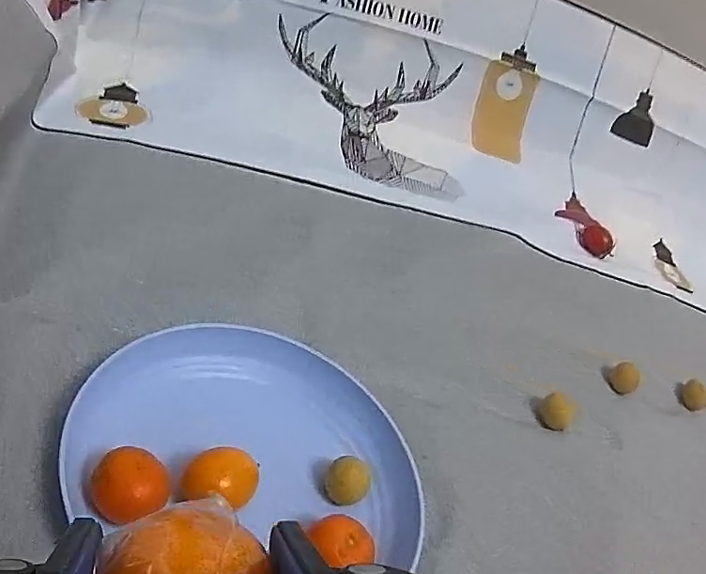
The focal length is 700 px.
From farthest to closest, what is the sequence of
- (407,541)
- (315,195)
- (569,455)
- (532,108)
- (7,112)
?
(532,108) > (315,195) > (569,455) > (7,112) > (407,541)

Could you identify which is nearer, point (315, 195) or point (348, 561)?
point (348, 561)

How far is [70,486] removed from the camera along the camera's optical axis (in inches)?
11.54

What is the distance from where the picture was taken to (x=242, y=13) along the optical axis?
0.614 m

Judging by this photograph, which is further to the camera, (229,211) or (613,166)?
(613,166)

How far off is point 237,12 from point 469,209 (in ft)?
0.913

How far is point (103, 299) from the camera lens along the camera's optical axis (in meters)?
0.402

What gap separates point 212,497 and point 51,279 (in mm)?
179

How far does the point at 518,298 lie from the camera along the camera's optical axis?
57.0 centimetres

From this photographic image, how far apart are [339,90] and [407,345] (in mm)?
300

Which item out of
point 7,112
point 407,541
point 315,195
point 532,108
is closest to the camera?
point 407,541

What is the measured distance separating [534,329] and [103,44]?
0.454 metres

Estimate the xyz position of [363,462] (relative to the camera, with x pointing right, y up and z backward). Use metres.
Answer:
(0.007, -0.093, -0.368)

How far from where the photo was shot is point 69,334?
37.2 cm

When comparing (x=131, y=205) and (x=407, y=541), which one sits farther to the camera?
(x=131, y=205)

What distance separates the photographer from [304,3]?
0.620 metres

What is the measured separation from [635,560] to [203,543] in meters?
0.403

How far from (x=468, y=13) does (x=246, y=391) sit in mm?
455

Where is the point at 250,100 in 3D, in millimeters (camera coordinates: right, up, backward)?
(-89, 172, -621)

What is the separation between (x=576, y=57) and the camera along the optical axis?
681 mm

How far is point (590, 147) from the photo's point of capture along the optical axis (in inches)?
28.83

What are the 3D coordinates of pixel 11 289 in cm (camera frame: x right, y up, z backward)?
(-20.0, 0.1, -37.8)

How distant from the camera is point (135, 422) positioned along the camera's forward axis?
13.38 inches
